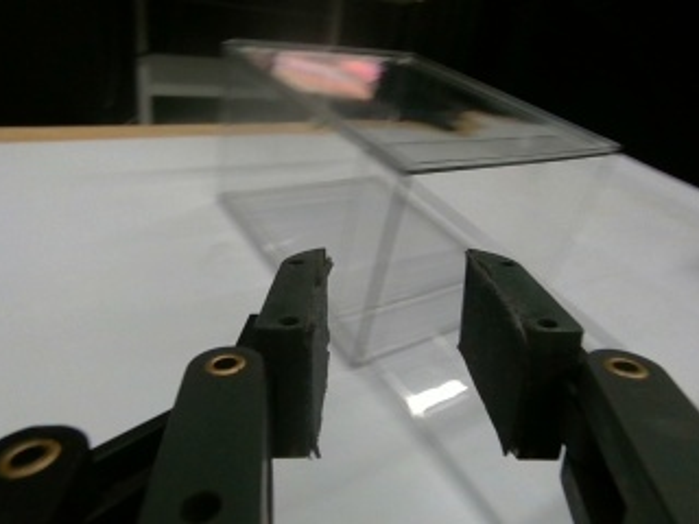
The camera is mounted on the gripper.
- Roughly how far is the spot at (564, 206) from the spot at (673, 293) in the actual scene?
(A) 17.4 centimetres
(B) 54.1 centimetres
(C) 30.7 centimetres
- A
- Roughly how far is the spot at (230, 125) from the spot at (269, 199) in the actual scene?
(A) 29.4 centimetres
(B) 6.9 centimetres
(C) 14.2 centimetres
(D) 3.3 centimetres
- B
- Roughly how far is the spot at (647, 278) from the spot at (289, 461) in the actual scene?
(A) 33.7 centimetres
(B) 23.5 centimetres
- A
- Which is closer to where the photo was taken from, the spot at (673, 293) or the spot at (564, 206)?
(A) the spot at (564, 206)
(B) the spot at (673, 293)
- A
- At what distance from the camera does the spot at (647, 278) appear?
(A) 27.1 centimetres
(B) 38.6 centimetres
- B
